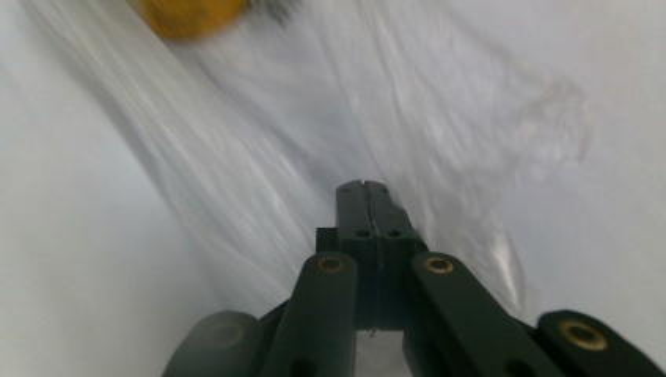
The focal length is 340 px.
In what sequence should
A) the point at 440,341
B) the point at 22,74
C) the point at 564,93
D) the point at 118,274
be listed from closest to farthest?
the point at 440,341
the point at 118,274
the point at 22,74
the point at 564,93

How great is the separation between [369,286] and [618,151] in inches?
6.53

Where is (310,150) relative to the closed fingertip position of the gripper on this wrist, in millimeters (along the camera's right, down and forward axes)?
(-18, -23, 33)

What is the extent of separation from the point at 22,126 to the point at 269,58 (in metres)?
0.101

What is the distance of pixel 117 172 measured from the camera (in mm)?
127

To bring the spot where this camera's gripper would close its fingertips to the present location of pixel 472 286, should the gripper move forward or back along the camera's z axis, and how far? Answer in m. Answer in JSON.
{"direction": "back", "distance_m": 0.048}

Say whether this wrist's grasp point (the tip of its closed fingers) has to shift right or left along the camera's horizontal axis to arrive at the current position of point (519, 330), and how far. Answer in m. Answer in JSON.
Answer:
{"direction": "right", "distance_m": 0.020}

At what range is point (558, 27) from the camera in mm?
190

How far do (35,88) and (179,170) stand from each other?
0.229 ft

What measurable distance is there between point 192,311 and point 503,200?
13.1 centimetres

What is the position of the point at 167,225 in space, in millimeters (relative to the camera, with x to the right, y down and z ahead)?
(-60, 14, 123)

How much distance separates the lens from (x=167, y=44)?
0.519 feet

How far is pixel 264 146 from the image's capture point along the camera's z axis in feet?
0.470

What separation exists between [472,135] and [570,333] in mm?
120

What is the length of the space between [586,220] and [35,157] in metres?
0.230

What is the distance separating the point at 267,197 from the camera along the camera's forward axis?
5.25 inches

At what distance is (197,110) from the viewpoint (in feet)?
0.474

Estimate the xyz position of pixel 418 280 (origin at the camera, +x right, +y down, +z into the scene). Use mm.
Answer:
(17, 18, 67)

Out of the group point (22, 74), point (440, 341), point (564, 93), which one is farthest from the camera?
point (564, 93)

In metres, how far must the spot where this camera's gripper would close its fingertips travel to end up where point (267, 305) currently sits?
0.047

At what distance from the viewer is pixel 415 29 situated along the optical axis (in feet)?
0.568

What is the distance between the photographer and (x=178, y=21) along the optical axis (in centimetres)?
14.5

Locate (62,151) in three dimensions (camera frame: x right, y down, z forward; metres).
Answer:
(-0.100, -0.013, 0.125)

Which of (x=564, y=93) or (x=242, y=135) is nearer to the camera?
(x=242, y=135)

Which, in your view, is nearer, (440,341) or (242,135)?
(440,341)

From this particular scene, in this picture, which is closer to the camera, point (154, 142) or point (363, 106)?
point (154, 142)

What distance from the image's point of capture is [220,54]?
0.161 metres
